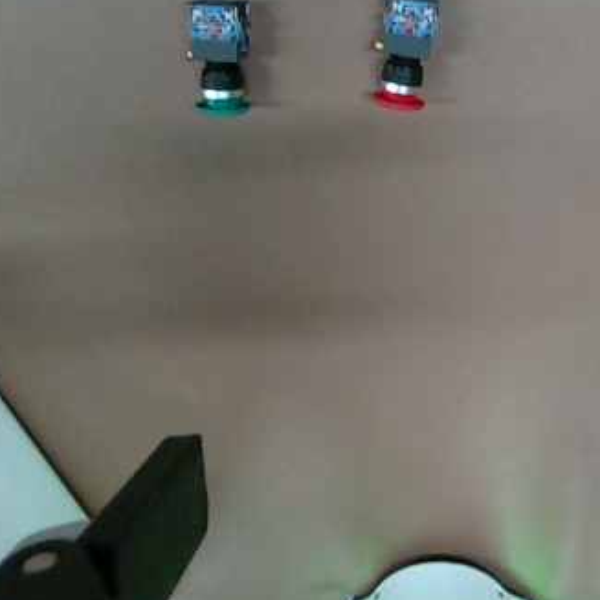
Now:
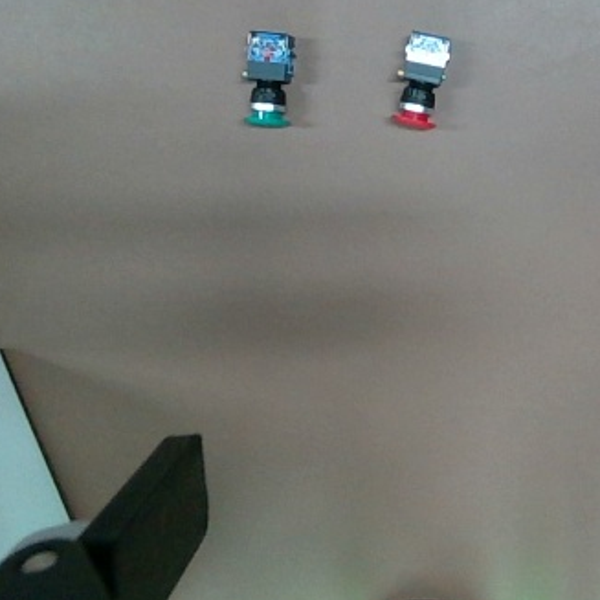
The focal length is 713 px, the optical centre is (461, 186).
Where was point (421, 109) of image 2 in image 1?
[406, 89]
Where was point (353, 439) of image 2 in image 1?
[354, 420]
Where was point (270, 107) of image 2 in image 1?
[225, 94]
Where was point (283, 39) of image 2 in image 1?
[231, 10]
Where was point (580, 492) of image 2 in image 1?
[592, 461]
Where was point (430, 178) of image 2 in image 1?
[421, 160]
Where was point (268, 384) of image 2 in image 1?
[259, 373]
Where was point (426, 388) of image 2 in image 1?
[428, 372]
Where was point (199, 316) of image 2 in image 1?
[175, 310]
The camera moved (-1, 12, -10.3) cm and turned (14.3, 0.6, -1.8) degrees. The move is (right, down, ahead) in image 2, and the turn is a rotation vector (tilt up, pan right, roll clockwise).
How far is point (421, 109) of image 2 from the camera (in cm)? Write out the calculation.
Same point in image 1: (406, 89)
Lens distortion: small
Without the rotation = (406, 89) rotated by (-14.3, -0.6, 1.8) degrees = (399, 266)
Parallax in y = 266 − 109 = 157 px
Pixels from centre = 266 − 186 = 80 px
Depth = (focal length × move down − pixels from centre × move ahead) / parallax = (713 × 12 − 80 × (-10.3)) / 157 = (8556 − (-824)) / 157 = 9380 / 157 = 59.7 cm
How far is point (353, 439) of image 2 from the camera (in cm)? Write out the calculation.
Same point in image 1: (354, 420)
Lens distortion: small
Without the rotation = (354, 420) rotated by (-14.3, -0.6, 1.8) degrees = (321, 636)
Parallax in y = 636 − 439 = 197 px
Pixels from centre = 636 − 186 = 450 px
Depth = (focal length × move down − pixels from centre × move ahead) / parallax = (713 × 12 − 450 × (-10.3)) / 197 = (8556 − (-4635)) / 197 = 13191 / 197 = 67.0 cm
